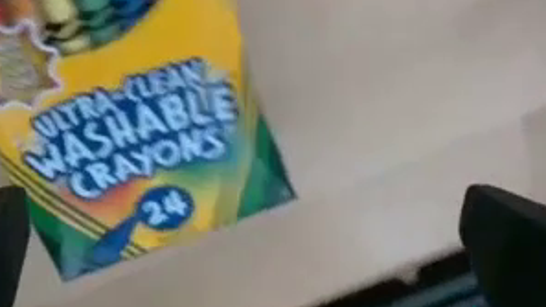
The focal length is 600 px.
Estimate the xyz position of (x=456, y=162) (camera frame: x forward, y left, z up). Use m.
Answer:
(0.223, -0.063, -0.003)

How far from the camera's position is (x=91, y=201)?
0.496ft

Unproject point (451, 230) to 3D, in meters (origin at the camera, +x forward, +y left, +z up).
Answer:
(0.238, -0.065, -0.028)

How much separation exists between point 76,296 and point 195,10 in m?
0.12

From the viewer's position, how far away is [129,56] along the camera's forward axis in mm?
136

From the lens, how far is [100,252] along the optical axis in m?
0.16

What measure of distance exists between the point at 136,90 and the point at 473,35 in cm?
11.6

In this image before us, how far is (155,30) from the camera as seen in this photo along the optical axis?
0.14 m

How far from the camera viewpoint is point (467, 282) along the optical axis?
245mm

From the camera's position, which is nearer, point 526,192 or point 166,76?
point 166,76

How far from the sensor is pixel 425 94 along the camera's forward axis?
205 mm

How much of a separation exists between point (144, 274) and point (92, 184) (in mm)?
67

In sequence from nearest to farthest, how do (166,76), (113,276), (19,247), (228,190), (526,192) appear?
1. (19,247)
2. (166,76)
3. (228,190)
4. (113,276)
5. (526,192)

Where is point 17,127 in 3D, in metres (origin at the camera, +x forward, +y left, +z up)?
(0.138, 0.062, 0.006)

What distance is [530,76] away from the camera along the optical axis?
8.43 inches

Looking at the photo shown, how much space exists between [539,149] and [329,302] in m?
0.10

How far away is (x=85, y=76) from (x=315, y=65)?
0.257 ft

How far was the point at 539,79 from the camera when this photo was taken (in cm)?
21.6

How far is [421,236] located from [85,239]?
0.431 feet

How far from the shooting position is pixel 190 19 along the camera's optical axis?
0.450 feet

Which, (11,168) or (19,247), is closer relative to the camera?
(19,247)

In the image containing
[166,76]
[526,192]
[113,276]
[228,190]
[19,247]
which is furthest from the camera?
[526,192]
